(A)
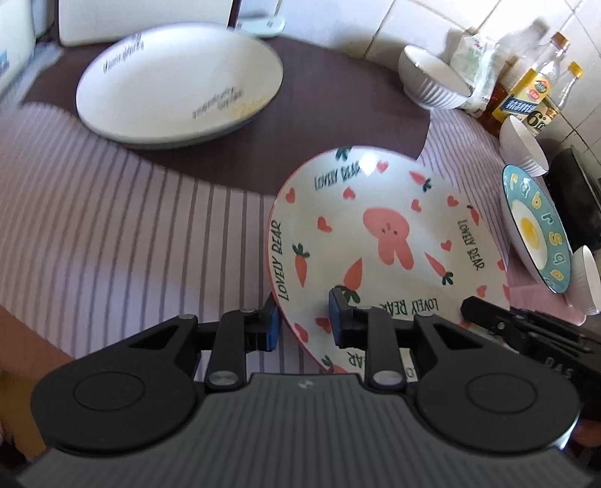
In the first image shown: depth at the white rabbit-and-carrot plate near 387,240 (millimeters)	204
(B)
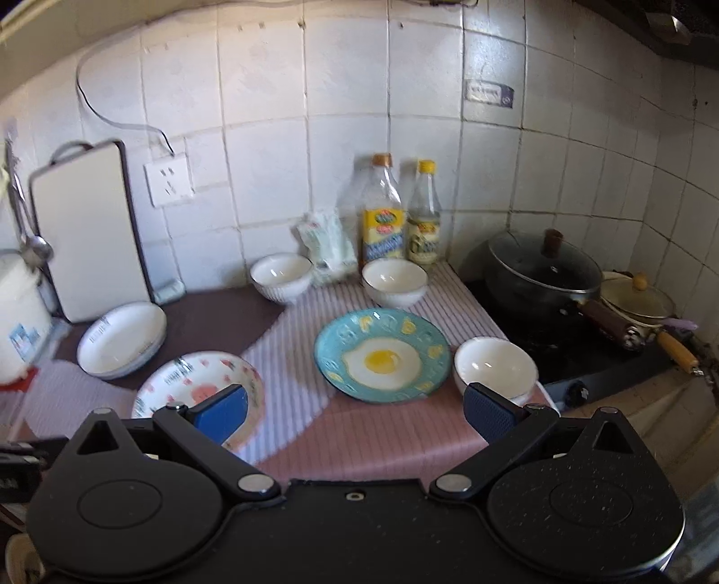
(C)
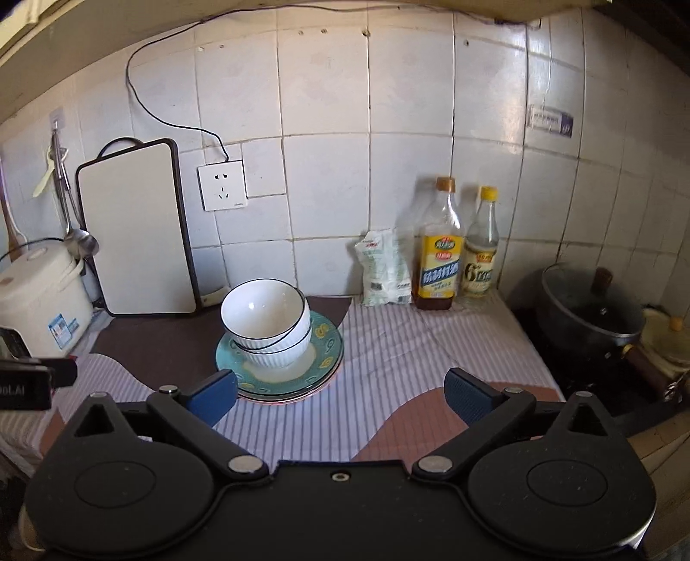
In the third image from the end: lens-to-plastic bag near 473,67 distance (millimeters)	329
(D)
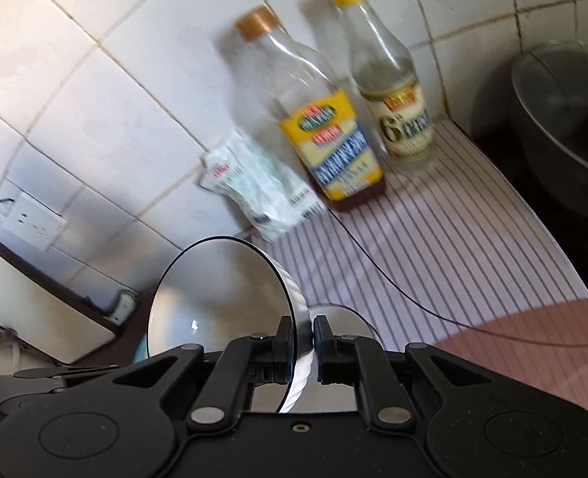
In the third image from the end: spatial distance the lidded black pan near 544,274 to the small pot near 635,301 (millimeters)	271
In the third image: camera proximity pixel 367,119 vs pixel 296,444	pixel 296,444
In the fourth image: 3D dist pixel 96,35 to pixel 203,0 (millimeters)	116
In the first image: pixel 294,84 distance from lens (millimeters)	278
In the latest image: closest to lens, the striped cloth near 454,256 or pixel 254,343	pixel 254,343
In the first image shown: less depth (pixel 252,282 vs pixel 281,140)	pixel 252,282
